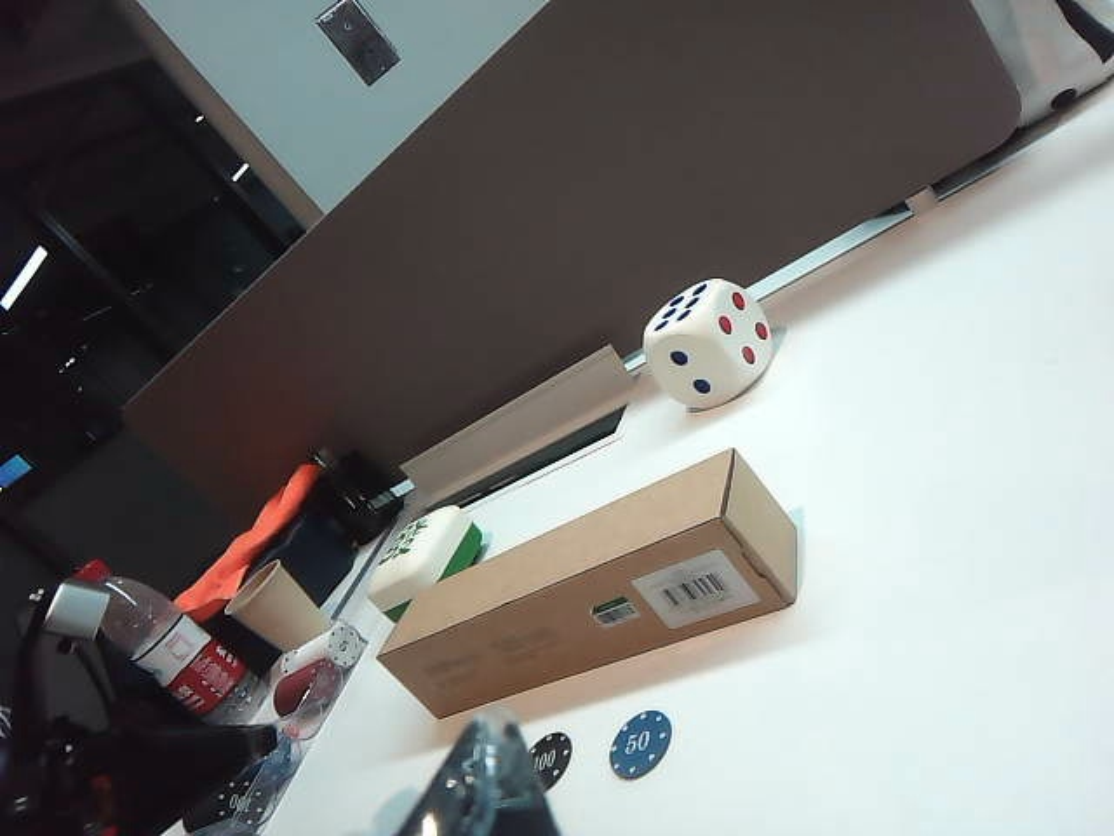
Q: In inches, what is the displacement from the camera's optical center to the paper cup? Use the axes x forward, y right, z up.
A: (33.7, -12.2, -8.0)
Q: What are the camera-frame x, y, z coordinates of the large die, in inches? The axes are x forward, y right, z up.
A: (25.0, 4.6, 2.3)
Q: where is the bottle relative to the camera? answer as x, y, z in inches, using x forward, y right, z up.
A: (31.2, -15.8, -9.1)
